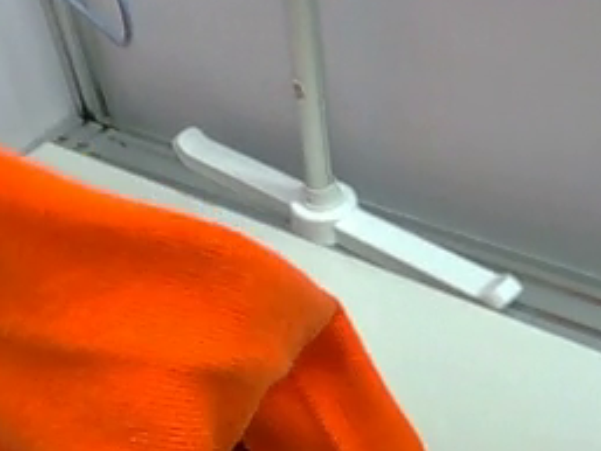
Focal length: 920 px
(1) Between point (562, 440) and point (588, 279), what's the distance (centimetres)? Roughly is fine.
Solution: 17 centimetres
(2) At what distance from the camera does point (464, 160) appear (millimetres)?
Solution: 742 millimetres
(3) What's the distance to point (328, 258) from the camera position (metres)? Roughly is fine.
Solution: 0.74 metres
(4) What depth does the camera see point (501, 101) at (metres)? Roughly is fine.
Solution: 0.69 metres
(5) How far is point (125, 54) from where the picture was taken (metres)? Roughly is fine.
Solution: 0.93 metres
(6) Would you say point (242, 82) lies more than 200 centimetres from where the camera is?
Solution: No
